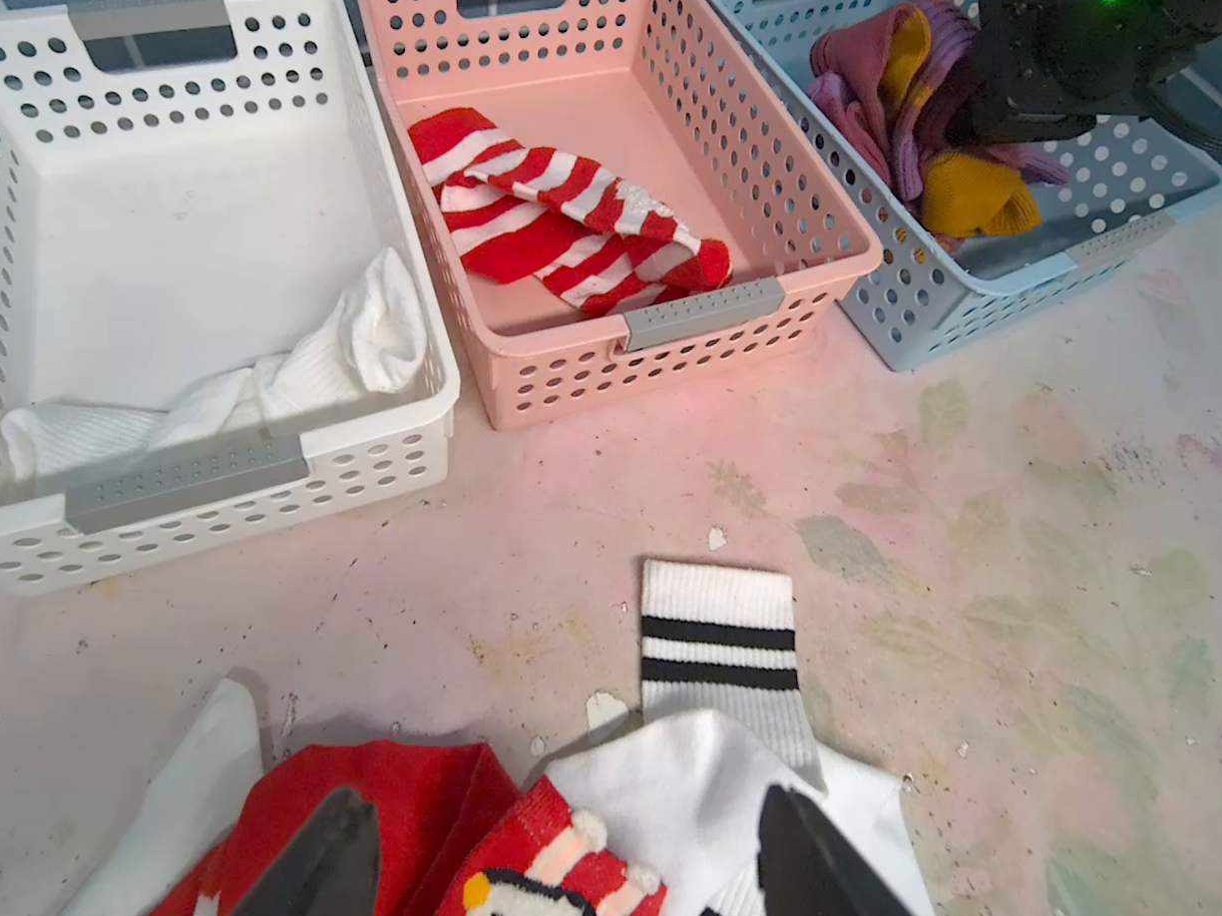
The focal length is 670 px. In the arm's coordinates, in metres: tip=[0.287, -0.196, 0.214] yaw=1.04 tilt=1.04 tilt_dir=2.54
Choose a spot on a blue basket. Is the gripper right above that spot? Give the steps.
Blue basket: at (935, 296)
Going straight down, the gripper lands at: (514, 839)
Gap right in the image ≈ 0.209 m
Gap up in the image ≈ 0.228 m
Image right, in the arm's axes = (cos(yaw), sin(yaw)) = (cos(1.04), sin(1.04)) = (0.506, 0.862)
Image up, in the arm's axes = (-sin(yaw), cos(yaw)) = (-0.862, 0.506)
Move = gap right * image right + gap up * image up = 0.209 * (0.506, 0.862) + 0.228 * (-0.862, 0.506) = (-0.091, 0.296) m
Goal = tip + move = (0.287, -0.196) + (-0.091, 0.296) = (0.196, 0.100) m
Length of the move = sqrt((-0.091)^2 + 0.296^2) = 0.310 m
Lined up (within 0.02 m)? 0.310 >= 0.02, so no
